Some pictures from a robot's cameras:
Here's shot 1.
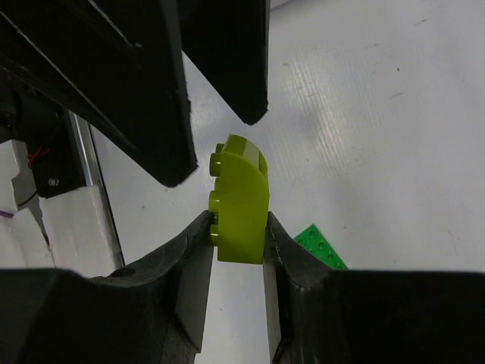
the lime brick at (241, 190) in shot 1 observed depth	0.11 metres.
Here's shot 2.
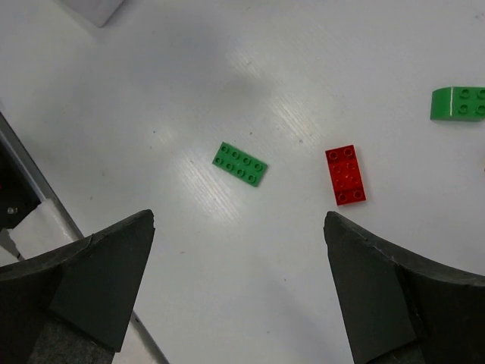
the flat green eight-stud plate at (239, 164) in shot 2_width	0.03 metres.
